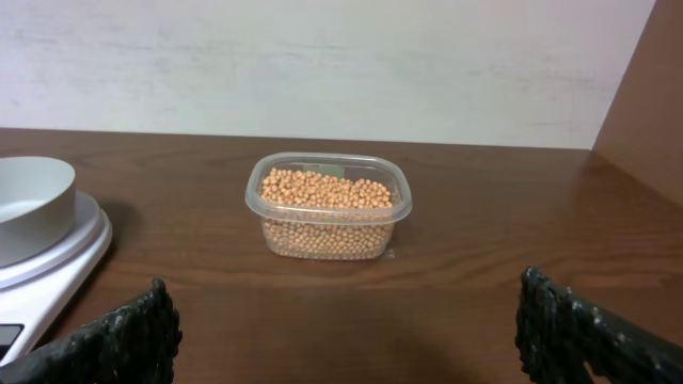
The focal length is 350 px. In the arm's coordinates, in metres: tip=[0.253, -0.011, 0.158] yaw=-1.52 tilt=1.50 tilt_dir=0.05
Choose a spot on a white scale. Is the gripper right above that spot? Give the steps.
White scale: at (41, 281)
Spot straight below the gripper: below the picture
Gap right in the picture ≈ -0.230 m
Gap up in the picture ≈ 0.137 m
Picture right, in the arm's axes = (cos(yaw), sin(yaw)) = (cos(-1.52), sin(-1.52)) = (0.051, -0.999)
Picture up, in the arm's axes = (-sin(yaw), cos(yaw)) = (0.999, 0.051)
Move = gap right * picture right + gap up * picture up = -0.230 * (0.051, -0.999) + 0.137 * (0.999, 0.051) = (0.125, 0.237) m
Target = tip + move = (0.253, -0.011) + (0.125, 0.237) = (0.378, 0.226) m
Length of the move = sqrt(0.125^2 + 0.237^2) = 0.268 m
Lined up (within 0.02 m)? 0.268 >= 0.02, so no
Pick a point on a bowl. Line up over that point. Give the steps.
Bowl: at (36, 177)
Spot straight below the gripper: below the picture
Gap right in the picture ≈ -0.279 m
Gap up in the picture ≈ 0.219 m
Picture right, in the arm's axes = (cos(yaw), sin(yaw)) = (cos(-1.52), sin(-1.52)) = (0.051, -0.999)
Picture up, in the arm's axes = (-sin(yaw), cos(yaw)) = (0.999, 0.051)
Move = gap right * picture right + gap up * picture up = -0.279 * (0.051, -0.999) + 0.219 * (0.999, 0.051) = (0.205, 0.290) m
Target = tip + move = (0.253, -0.011) + (0.205, 0.290) = (0.458, 0.279) m
Length of the move = sqrt(0.205^2 + 0.290^2) = 0.355 m
Lined up before moving (within 0.02 m)? 0.355 >= 0.02, so no
